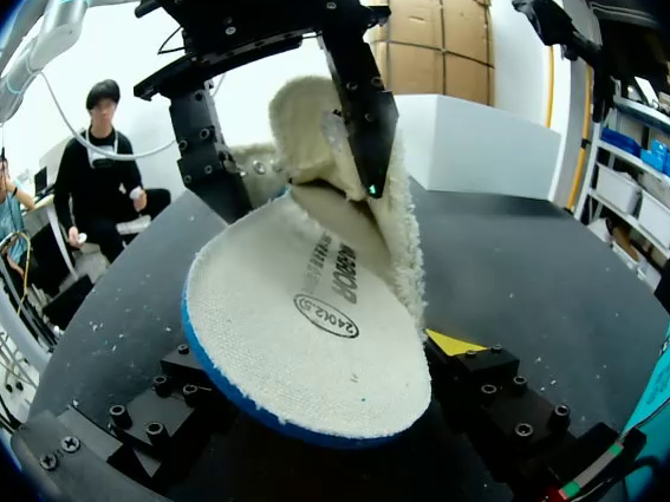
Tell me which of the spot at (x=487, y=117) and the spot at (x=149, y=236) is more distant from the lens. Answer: The spot at (x=487, y=117), by depth.
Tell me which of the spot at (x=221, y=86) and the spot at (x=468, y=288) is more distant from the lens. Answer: The spot at (x=221, y=86), by depth.
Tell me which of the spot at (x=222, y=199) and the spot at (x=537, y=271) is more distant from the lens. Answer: The spot at (x=537, y=271), by depth.
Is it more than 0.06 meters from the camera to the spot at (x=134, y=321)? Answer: yes
